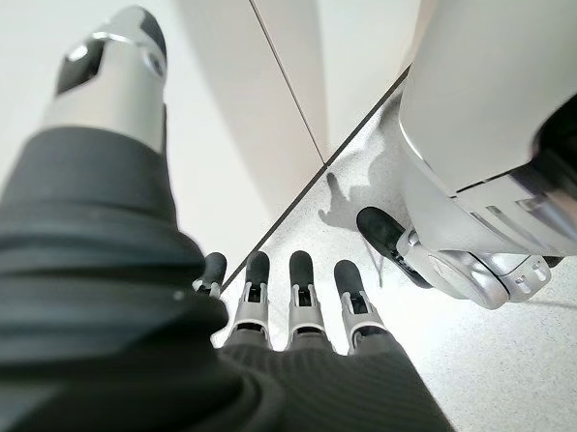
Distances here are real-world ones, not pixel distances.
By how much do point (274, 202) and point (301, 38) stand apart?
0.286 meters

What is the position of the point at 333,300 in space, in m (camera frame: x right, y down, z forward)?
(0.094, 0.177, 0.657)

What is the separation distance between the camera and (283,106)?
376 mm

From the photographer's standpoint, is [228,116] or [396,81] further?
[396,81]

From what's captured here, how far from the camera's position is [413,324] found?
0.619 m

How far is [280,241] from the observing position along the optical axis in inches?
27.20

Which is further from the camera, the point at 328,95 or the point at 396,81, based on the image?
the point at 396,81

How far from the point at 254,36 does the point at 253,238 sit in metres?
0.380

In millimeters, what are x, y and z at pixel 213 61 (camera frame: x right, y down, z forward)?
(-65, -135, 256)

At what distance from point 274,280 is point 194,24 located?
1.799 feet

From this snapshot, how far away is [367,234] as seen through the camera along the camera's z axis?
0.635 meters

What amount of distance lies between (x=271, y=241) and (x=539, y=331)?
1.663 feet

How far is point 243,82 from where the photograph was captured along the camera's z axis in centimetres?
29.7

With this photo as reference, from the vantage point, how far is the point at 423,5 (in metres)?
0.482

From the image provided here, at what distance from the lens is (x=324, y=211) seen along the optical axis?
0.679m

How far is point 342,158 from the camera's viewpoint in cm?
68.4

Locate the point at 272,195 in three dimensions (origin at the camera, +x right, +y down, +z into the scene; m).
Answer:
(-0.028, -0.036, 0.526)

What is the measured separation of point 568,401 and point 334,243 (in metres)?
0.449

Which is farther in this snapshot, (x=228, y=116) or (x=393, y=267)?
(x=393, y=267)

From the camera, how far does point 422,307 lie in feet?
2.033

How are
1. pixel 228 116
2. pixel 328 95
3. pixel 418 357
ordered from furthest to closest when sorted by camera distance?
pixel 418 357 > pixel 328 95 > pixel 228 116

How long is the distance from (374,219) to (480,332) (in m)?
0.268

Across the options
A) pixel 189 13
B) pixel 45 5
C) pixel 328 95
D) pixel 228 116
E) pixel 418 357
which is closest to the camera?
pixel 45 5
